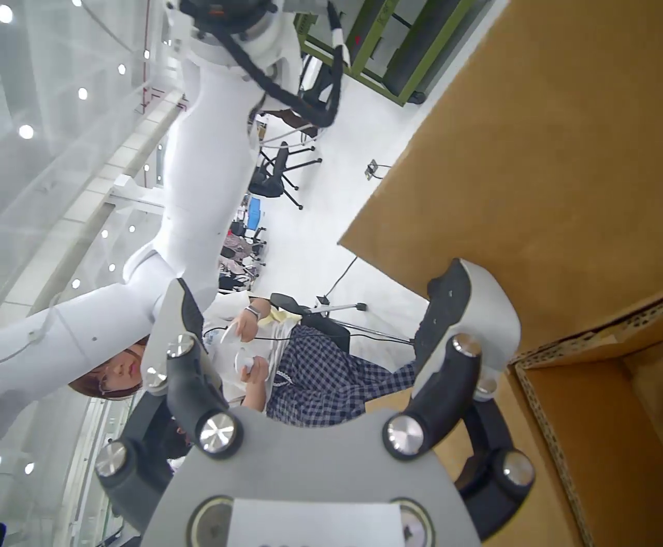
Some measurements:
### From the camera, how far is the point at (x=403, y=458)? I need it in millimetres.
52

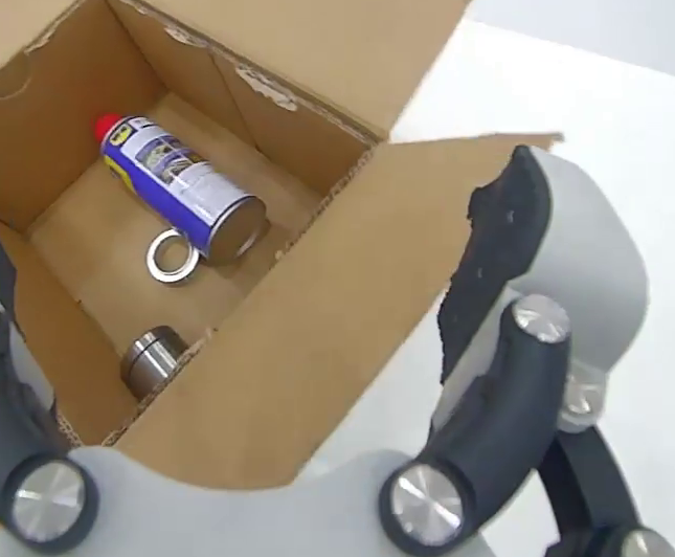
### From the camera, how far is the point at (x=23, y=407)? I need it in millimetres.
73

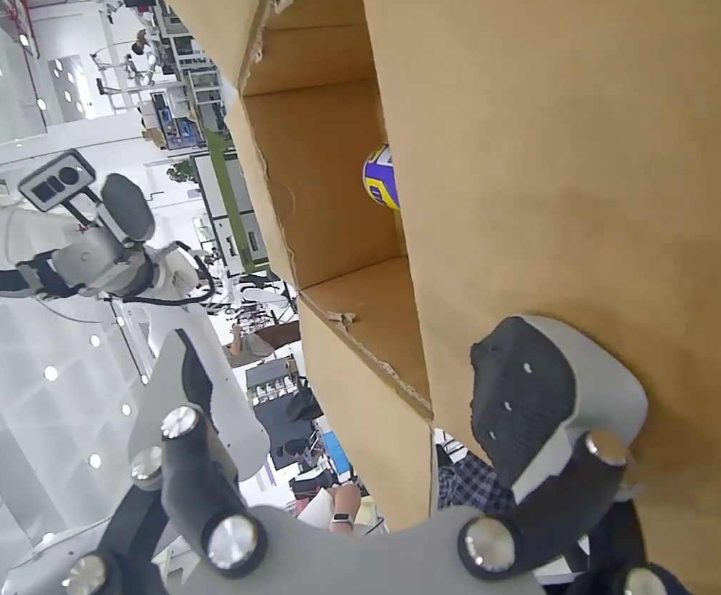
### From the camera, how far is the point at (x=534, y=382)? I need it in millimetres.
84

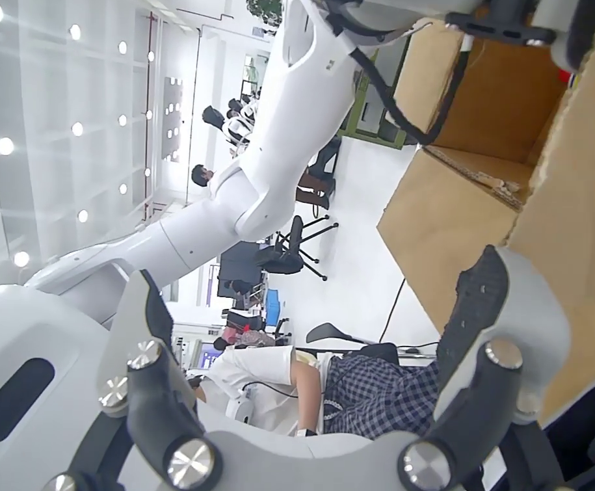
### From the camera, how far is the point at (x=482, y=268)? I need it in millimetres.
90

